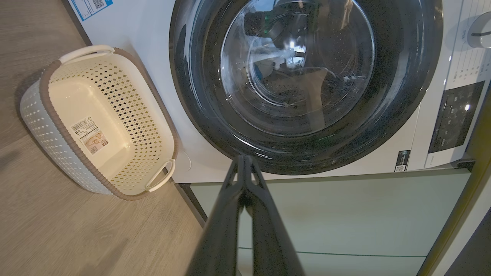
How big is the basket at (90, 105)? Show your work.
Physical size ≈ 29.4 cm
Endpoints: (61, 57), (145, 195)
Apparent size = sqrt((145 - 61)^2 + (195 - 57)^2) = 162 px
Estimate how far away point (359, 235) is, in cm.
59.4
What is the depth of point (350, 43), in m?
0.339
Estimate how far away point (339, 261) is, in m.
0.709
